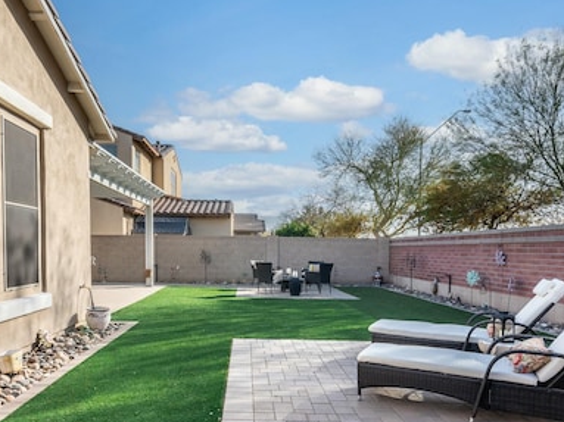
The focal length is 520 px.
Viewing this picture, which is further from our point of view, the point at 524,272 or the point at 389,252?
the point at 389,252

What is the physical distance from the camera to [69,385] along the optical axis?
5915 millimetres

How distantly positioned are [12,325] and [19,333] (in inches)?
10.0

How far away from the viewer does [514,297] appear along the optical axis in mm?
11486

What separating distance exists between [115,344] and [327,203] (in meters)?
20.9

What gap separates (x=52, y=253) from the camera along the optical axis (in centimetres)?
820

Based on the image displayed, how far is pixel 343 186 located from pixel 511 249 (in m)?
15.8

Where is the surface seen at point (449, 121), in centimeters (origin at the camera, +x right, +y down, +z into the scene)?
(581, -310, 1751)

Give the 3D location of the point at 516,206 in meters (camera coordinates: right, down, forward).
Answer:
(8.64, -0.16, 18.55)

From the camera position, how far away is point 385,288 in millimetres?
18945

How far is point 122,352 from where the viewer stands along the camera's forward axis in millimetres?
7663

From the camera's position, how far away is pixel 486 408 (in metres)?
4.47

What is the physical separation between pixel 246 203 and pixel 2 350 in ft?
86.5

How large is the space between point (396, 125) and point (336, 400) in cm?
2159

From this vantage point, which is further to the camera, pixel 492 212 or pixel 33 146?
pixel 492 212

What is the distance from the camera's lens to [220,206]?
92.3 feet

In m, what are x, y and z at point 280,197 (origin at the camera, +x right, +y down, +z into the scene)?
(0.00, -0.91, 35.11)

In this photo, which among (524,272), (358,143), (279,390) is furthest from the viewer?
(358,143)

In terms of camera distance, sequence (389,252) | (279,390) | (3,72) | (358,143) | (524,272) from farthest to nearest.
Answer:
1. (358,143)
2. (389,252)
3. (524,272)
4. (3,72)
5. (279,390)

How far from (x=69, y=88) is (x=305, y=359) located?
19.3ft

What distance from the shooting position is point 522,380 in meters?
4.30

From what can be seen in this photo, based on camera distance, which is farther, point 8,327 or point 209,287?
point 209,287

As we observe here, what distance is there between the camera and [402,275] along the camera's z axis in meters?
19.2
